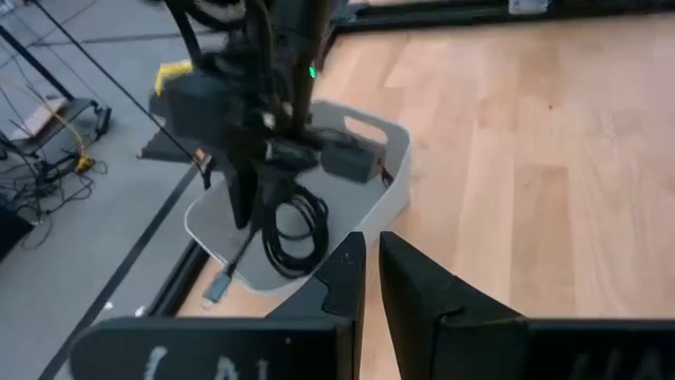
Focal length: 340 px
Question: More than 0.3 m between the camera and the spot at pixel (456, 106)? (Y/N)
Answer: Y

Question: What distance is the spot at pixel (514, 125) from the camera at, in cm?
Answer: 39.1 cm

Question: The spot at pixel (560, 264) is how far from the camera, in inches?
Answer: 11.2 in

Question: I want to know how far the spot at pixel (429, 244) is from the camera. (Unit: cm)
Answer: 32.7 cm

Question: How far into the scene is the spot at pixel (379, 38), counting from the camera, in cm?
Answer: 58.0 cm

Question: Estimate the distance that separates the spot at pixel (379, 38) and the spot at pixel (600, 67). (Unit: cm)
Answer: 32.1 cm

